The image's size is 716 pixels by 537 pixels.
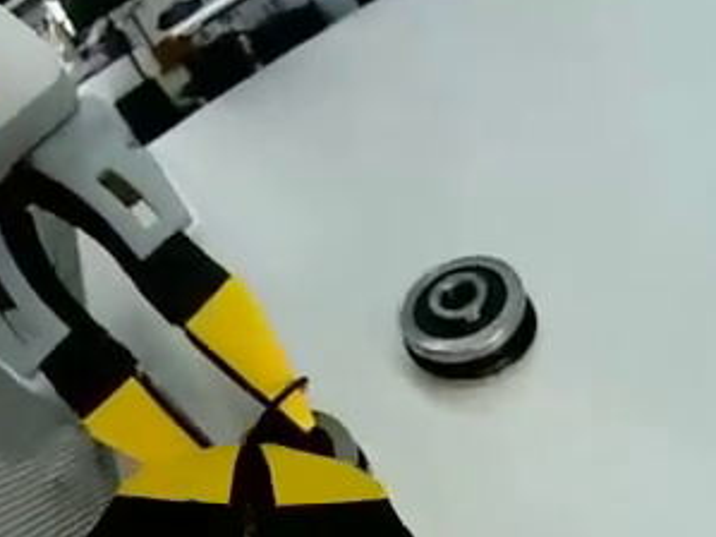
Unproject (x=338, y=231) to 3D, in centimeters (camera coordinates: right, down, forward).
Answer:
(-0.9, -1.8, 24.5)

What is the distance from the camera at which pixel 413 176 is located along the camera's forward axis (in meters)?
0.254

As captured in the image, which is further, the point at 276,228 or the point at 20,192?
the point at 276,228

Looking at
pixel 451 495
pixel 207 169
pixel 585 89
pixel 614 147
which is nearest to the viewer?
pixel 451 495

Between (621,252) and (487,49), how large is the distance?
0.227m

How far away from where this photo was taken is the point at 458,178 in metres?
0.235

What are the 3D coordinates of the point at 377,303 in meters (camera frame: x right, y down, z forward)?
(0.008, 0.014, 0.198)

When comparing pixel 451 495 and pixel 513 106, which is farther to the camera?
pixel 513 106

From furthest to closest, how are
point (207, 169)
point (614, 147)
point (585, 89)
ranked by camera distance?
point (207, 169) → point (585, 89) → point (614, 147)

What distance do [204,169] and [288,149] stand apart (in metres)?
0.091

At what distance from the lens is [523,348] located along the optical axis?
0.490ft

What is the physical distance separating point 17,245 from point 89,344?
43 mm

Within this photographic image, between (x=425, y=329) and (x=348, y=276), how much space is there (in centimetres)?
6.8

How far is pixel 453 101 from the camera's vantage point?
29.4 cm

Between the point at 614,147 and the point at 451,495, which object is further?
the point at 614,147

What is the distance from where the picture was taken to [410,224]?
226mm

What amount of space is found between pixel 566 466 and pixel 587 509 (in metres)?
0.015

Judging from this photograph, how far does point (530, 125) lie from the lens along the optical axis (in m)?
0.240

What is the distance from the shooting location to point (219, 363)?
0.139m

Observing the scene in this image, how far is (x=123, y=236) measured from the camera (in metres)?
0.138

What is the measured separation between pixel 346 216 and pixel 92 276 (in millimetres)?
211

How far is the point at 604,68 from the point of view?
0.248 meters

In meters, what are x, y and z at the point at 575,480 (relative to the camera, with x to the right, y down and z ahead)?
(0.058, 0.056, 0.116)
